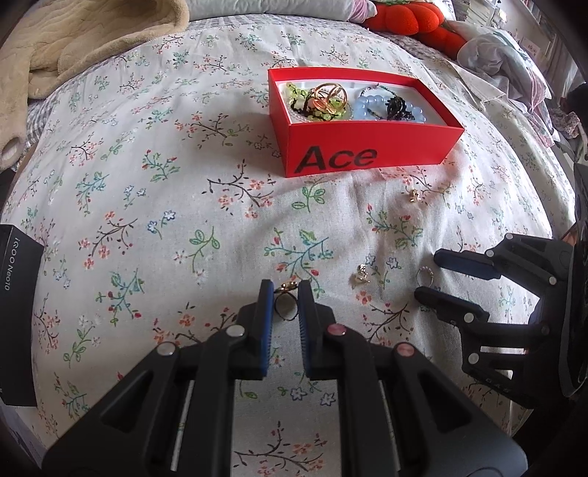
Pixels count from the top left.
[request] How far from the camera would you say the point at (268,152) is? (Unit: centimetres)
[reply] 19.1
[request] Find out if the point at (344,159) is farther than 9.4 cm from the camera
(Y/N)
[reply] Y
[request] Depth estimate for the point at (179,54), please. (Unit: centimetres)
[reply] 27.4
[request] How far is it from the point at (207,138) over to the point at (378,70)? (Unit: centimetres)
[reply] 36.1
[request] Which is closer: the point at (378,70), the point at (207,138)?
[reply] point at (207,138)
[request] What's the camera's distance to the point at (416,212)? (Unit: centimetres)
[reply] 16.5
